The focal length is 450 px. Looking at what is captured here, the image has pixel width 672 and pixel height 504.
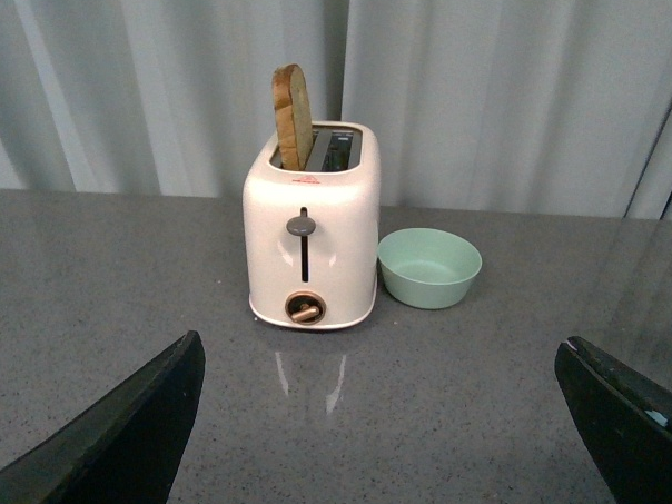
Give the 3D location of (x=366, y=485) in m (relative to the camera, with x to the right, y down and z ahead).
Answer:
(0.022, 0.171, 0.322)

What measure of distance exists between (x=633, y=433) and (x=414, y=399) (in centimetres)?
33.0

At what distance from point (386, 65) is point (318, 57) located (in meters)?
0.094

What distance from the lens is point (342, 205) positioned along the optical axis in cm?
37.9

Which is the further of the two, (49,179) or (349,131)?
(49,179)

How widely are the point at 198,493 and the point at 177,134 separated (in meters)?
0.524

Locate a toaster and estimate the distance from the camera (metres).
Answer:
(312, 239), 0.388 metres

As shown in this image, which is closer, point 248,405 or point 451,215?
point 248,405

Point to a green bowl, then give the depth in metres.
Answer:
(428, 267), 0.567 metres

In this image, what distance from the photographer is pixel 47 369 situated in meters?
0.413

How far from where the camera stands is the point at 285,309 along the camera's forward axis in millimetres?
427

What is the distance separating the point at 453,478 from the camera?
0.327m

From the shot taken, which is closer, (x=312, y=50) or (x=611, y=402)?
(x=611, y=402)

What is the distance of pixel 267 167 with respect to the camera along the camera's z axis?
16.30 inches

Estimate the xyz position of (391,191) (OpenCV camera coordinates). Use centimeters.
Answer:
(8.9, -9.7, 72.3)

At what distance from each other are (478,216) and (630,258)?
8.53 inches

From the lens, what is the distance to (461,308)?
19.79 inches

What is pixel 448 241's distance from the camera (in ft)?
1.844

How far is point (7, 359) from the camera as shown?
1.393ft
